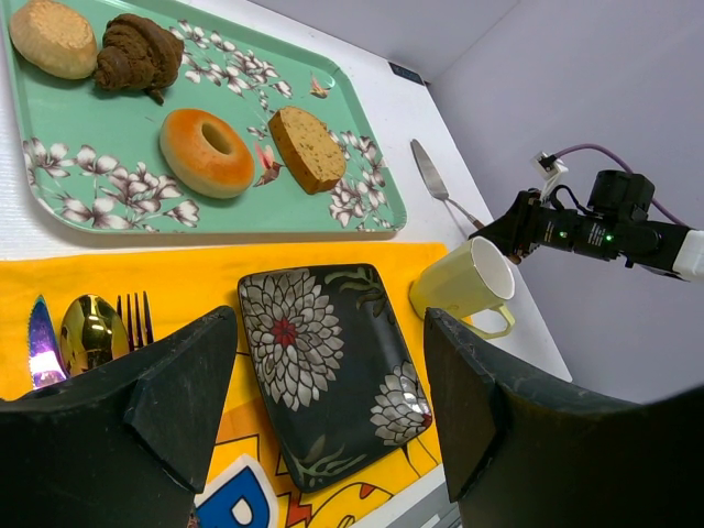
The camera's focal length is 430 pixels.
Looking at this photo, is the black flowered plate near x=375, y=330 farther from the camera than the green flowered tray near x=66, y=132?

yes

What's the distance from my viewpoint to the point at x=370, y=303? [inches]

19.2 in

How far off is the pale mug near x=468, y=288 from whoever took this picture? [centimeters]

49.1 cm

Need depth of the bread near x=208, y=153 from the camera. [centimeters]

40.0 cm

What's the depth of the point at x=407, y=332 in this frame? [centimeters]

52.7 cm

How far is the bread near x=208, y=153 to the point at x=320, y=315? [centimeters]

19.0 cm

